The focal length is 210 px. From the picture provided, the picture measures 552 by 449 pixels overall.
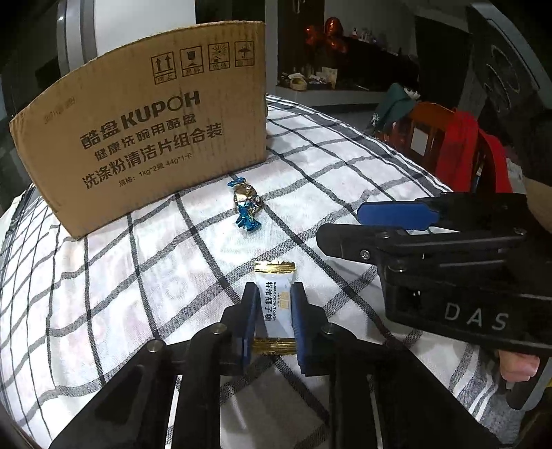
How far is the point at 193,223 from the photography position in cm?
16.6

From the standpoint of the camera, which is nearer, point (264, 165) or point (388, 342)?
point (388, 342)

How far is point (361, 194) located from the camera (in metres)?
0.19

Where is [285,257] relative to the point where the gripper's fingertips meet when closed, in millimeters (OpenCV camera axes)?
(9, -19, 15)

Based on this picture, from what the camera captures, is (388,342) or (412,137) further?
(412,137)

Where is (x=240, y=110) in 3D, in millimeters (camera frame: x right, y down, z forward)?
(-29, -108, 161)

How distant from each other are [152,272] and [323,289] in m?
0.12

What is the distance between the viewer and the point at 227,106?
6.01 inches

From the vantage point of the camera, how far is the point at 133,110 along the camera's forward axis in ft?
0.37

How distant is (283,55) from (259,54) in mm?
2423

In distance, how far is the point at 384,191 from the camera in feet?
0.64

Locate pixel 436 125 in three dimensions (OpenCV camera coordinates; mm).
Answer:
(390, -261, 343)

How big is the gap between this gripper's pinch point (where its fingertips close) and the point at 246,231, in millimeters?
52

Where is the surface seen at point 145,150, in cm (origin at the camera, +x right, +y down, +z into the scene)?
(-10.6, -6.9, 14.2)

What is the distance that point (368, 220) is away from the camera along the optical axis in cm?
13.6

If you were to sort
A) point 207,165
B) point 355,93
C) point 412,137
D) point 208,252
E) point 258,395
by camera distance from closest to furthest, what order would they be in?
point 258,395
point 208,252
point 207,165
point 412,137
point 355,93

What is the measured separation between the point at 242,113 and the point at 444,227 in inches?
7.07

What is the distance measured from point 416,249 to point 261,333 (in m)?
0.09

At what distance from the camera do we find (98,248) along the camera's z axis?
0.15 metres

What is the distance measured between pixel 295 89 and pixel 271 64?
1.903 feet

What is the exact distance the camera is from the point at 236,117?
6.46 inches

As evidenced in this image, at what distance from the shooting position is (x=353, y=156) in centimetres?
23.5

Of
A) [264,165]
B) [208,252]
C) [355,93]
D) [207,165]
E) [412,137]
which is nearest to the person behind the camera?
[208,252]

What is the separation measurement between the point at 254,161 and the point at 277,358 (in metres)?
0.18

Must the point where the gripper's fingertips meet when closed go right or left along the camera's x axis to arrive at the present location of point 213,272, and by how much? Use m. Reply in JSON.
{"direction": "left", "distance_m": 0.040}

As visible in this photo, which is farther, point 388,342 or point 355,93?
point 355,93

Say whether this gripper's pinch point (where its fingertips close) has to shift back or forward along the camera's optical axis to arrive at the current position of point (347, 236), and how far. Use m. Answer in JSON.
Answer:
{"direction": "back", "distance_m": 0.031}
